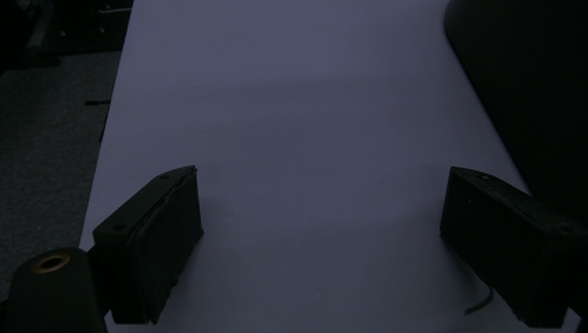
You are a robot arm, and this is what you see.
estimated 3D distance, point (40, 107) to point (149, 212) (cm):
126
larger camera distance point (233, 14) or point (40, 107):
point (40, 107)
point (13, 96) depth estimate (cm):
103
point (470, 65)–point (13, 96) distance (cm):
138
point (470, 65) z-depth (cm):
18
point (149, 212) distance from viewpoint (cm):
8
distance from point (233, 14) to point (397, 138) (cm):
14
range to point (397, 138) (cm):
17
